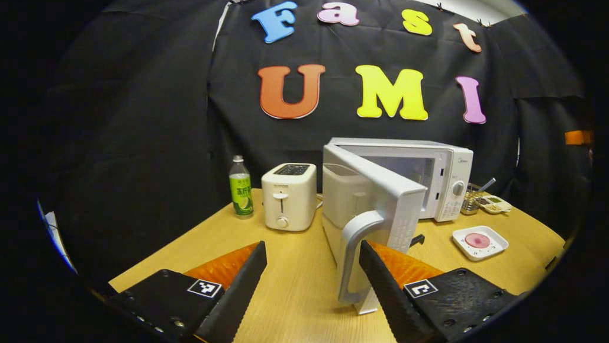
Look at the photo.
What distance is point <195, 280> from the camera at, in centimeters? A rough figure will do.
7 cm.
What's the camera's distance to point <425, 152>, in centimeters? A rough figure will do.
41 cm.
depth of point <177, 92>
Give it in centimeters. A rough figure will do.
63 cm.
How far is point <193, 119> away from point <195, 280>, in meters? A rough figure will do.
0.88 m.
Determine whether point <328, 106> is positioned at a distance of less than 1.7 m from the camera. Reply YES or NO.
YES.
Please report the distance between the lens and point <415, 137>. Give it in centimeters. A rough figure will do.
73 cm.
